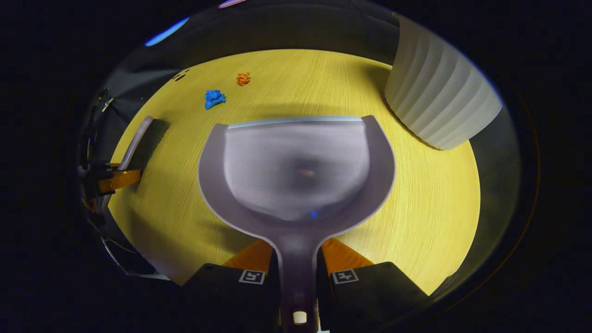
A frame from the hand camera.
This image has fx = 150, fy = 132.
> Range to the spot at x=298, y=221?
It's roughly 14.2 centimetres from the lens.
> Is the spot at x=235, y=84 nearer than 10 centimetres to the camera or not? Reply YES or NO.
NO.
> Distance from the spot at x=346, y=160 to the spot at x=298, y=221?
Roughly 9.2 centimetres.
